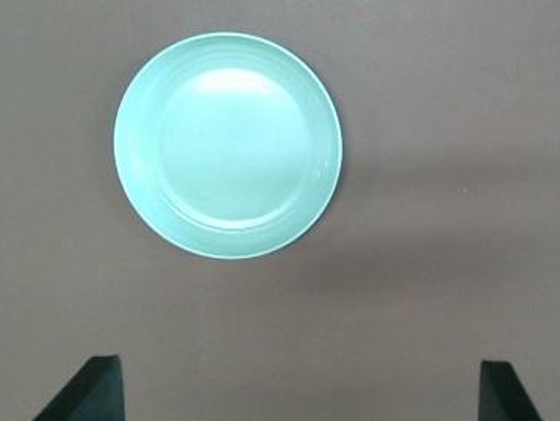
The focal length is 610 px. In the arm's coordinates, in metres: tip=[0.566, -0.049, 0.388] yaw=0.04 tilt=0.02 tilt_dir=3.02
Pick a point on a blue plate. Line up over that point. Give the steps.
Blue plate: pixel (226, 133)
Where the gripper would land: (340, 174)
Offset right in the image ≈ -0.103 m
Offset up in the image ≈ 0.035 m
Image right, in the arm's axes = (cos(yaw), sin(yaw)) = (cos(0.04), sin(0.04)) = (0.999, 0.040)
Image up, in the arm's axes = (-sin(yaw), cos(yaw)) = (-0.040, 0.999)
Move = offset right × image right + offset up × image up = -0.103 × (0.999, 0.040) + 0.035 × (-0.040, 0.999) = (-0.104, 0.031) m
Goal = tip + move = (0.566, -0.049) + (-0.104, 0.031) = (0.462, -0.018) m
Length of the move = √((-0.104)² + 0.031²) = 0.109 m
Already lined up (within 0.02 m)? 0.109 ≥ 0.02, so no
